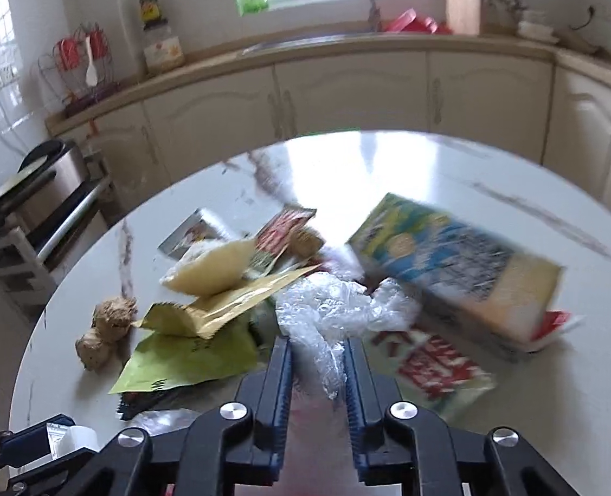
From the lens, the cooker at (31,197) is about 60 cm away.
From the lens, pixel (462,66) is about 75 cm away.
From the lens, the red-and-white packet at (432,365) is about 14 cm away.
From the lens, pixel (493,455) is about 6 cm away.
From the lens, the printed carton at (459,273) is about 15 cm away.
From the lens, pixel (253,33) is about 117 cm away.
